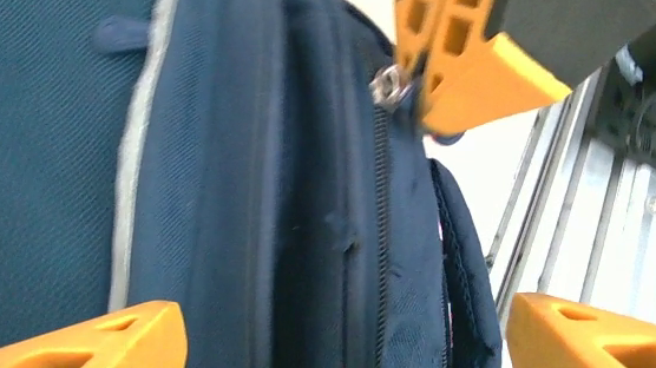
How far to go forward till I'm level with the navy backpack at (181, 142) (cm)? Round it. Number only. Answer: 6
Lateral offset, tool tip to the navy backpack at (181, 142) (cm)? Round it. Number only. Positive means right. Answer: -5
